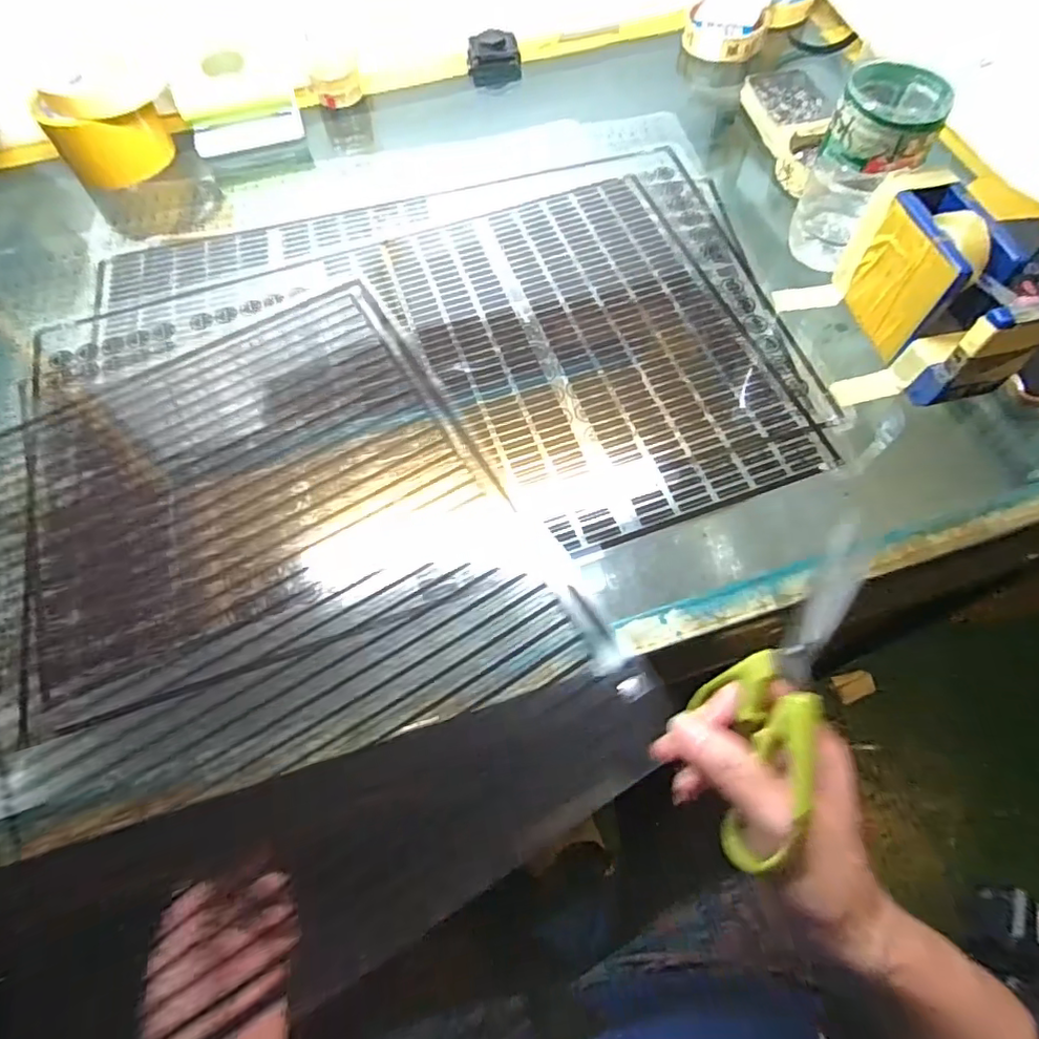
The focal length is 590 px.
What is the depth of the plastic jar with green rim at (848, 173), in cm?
40.8
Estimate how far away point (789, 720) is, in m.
0.258
